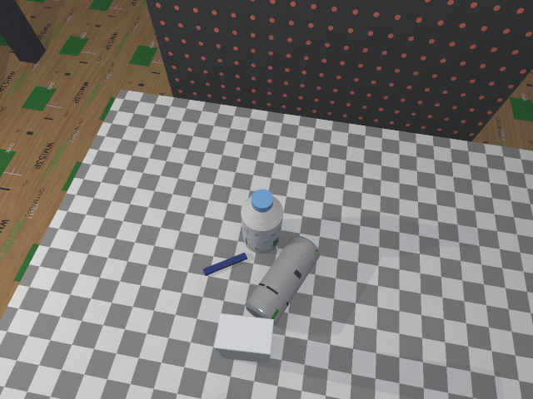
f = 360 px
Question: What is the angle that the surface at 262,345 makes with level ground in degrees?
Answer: 0 deg

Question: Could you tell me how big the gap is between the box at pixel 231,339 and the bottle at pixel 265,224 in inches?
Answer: 5 inches

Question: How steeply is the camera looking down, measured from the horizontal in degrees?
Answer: 61 deg

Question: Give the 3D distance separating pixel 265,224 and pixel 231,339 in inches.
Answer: 6 inches

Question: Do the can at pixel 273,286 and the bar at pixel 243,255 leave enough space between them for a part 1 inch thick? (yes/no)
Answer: yes

